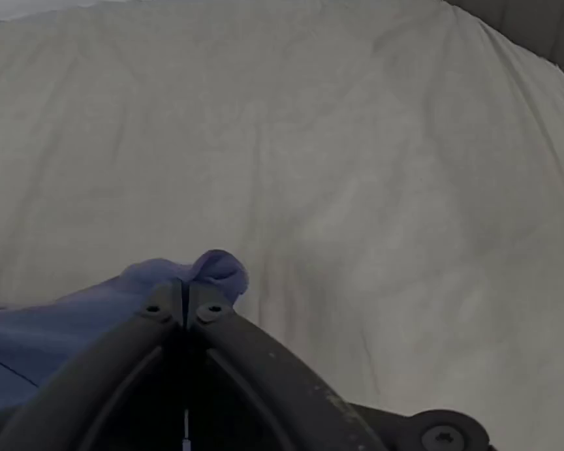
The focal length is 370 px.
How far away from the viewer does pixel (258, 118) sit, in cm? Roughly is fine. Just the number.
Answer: 43
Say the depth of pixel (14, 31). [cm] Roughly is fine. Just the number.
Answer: 59
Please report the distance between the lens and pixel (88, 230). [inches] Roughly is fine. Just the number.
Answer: 12
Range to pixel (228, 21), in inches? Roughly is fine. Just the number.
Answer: 24
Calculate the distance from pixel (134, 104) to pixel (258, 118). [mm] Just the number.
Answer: 165
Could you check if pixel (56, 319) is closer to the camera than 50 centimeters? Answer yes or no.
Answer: Yes.
